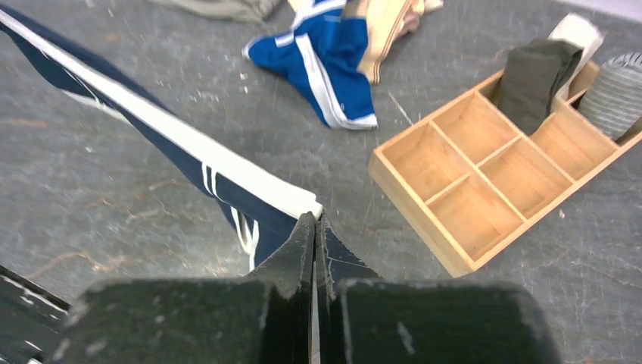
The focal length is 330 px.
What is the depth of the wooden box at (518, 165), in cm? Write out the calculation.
Real span ≈ 15.9 cm
Opposite edges: (462, 94), (553, 208)
Span in pixels = √((553 - 462)² + (208 - 94)²) = 146 px
Distance from the camera = focal length × real span / span in pixels = 330 × 15.9 / 146 = 35.9 cm
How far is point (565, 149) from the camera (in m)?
0.398
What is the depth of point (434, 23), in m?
0.511
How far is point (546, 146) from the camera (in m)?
0.413
